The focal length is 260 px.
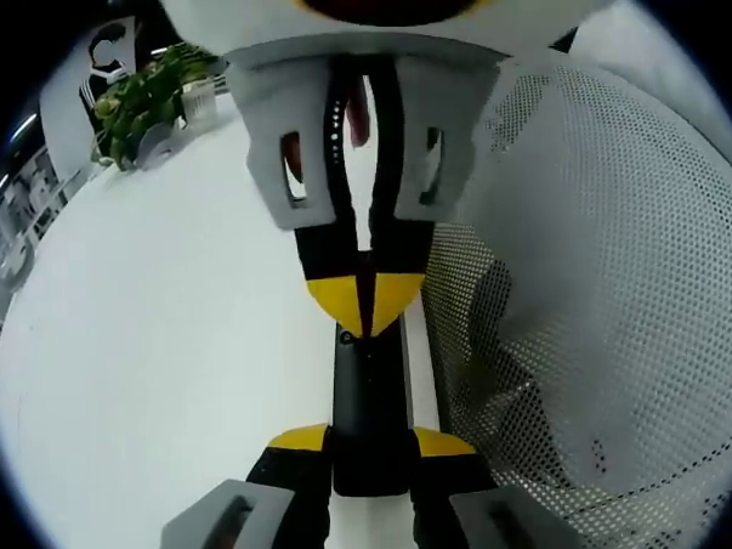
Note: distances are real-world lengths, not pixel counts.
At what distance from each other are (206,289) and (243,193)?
13.8 centimetres

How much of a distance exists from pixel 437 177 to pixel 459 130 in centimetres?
2.0

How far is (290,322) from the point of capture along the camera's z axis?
165 millimetres

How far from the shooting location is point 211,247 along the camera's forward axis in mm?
209

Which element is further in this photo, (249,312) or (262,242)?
(262,242)

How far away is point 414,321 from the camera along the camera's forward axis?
16.7 cm

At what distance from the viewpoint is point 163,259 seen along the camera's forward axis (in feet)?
0.655

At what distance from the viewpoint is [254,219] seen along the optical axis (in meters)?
0.234

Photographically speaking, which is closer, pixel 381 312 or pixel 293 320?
pixel 381 312

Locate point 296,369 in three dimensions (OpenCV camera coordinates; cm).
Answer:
(-4.3, 5.7, 14.5)

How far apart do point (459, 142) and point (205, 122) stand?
67.0 centimetres

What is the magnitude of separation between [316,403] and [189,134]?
685 mm

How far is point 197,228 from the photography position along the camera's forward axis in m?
0.227

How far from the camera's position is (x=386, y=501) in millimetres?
96

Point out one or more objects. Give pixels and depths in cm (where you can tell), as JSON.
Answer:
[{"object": "slim black remote control", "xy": [372, 408], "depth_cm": 12.2}, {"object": "potted plant", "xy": [148, 92]}, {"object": "white perforated mesh basket", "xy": [590, 341]}, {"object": "white desk", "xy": [153, 327], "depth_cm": 15.3}, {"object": "table", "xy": [164, 352], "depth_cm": 14.1}]

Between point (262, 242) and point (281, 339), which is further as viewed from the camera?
point (262, 242)

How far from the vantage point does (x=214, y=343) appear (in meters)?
0.151

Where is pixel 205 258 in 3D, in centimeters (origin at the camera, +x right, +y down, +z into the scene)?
(-14.6, -1.8, 20.1)
